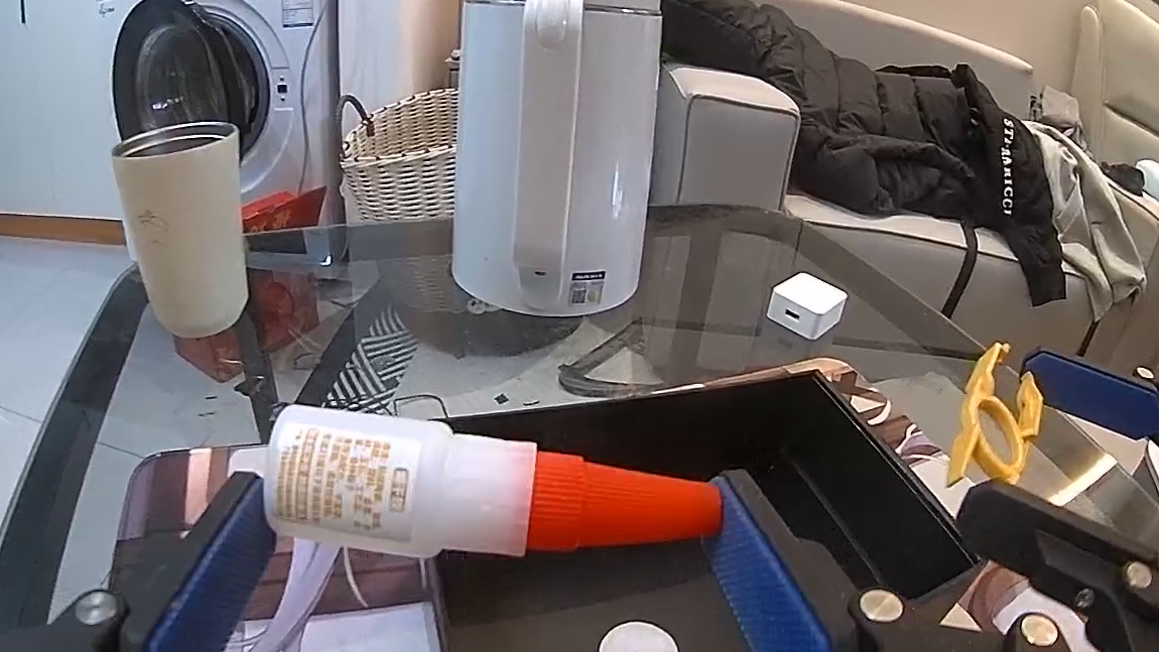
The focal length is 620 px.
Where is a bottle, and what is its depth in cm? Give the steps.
Pixel: (454, 493)
Edges: (474, 553), (488, 436)
Size in the image = sqrt((488 - 474)**2 + (553 - 436)**2) = 118 px
Physical size ~ 2.1 cm
Distance from the camera = focal length * physical size / size in the image = 620 * 2.1 / 118 = 11.0 cm
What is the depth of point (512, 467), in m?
0.104
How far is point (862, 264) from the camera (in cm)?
53.6
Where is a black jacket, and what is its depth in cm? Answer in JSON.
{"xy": [879, 113], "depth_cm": 101.9}
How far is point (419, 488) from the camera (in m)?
0.102
